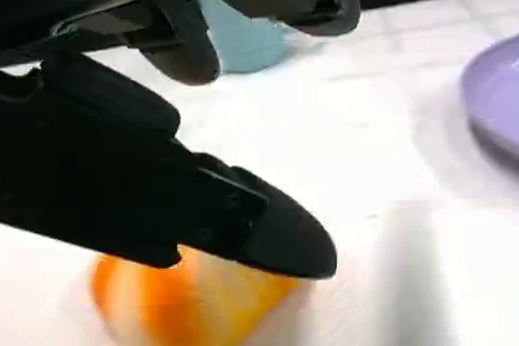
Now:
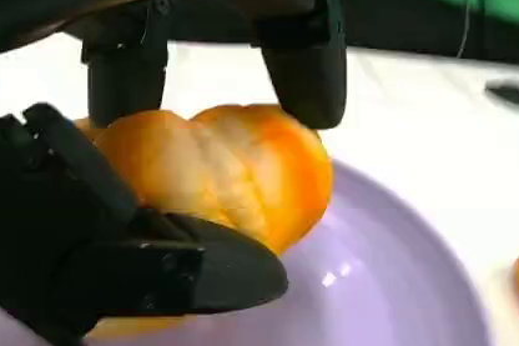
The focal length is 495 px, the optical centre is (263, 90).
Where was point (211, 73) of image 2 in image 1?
[499, 8]
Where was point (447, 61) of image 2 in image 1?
out of view
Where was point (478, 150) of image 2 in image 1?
out of view
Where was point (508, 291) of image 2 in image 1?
out of view
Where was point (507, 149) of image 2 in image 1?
out of view
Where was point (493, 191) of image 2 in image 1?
out of view
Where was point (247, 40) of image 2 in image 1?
out of view
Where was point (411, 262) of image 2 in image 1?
out of view
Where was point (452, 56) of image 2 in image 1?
out of view
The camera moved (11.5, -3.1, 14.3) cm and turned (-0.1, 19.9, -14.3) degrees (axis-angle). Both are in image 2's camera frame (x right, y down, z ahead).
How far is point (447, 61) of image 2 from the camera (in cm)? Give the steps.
Match in image 1: out of view, so can't triangulate
Estimated depth: about 53.4 cm
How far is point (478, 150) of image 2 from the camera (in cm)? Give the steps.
Match in image 1: out of view, so can't triangulate
Estimated depth: about 36.8 cm
